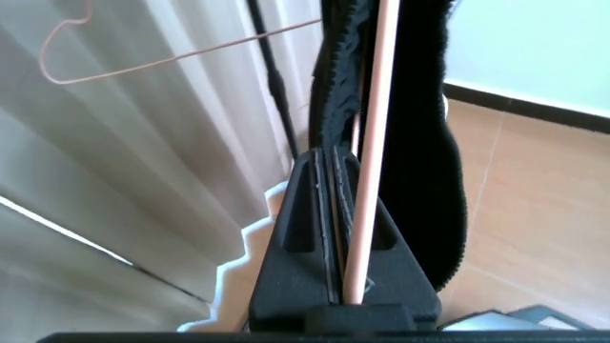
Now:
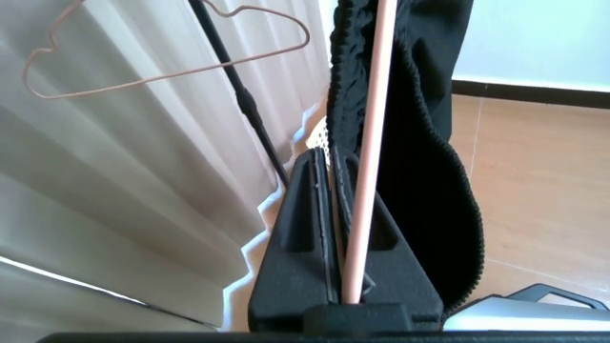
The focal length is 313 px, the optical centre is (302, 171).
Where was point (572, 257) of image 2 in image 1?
[574, 284]
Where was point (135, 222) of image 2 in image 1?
[143, 189]
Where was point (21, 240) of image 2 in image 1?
[31, 190]
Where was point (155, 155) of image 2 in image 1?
[172, 124]
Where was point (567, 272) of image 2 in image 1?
[568, 297]
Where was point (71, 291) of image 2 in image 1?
[71, 245]
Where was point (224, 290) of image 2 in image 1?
[218, 267]
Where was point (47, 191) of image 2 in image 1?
[61, 145]
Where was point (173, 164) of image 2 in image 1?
[188, 136]
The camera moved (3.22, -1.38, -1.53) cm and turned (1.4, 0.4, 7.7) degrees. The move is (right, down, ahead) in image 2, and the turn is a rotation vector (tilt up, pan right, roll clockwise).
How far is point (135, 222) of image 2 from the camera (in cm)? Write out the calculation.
In image 1: (143, 189)
Lens distortion: small
Corrected for the turn = (143, 189) rotated by (-1.4, -0.4, -7.7) degrees = (144, 218)
Parallax in x = 144 - 135 = 9 px, too small to triangulate
Depth by eye: about 83.7 cm
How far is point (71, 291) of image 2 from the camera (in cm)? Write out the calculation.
In image 1: (71, 245)
Lens distortion: small
Corrected for the turn = (71, 245) rotated by (-1.4, -0.4, -7.7) degrees = (79, 284)
Parallax in x = 79 - 71 = 8 px, too small to triangulate
Depth by eye: about 67.5 cm
